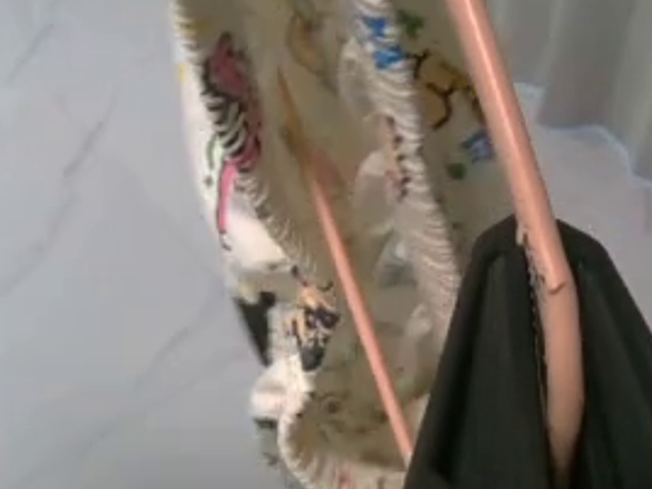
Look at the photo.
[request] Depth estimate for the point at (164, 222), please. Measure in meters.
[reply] 1.537 meters.
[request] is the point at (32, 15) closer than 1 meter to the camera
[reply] Nope.
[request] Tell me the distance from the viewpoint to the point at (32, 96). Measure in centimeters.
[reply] 179.2 centimeters.
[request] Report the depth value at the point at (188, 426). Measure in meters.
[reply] 1.255 meters.
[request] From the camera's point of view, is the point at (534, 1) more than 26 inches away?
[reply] Yep.
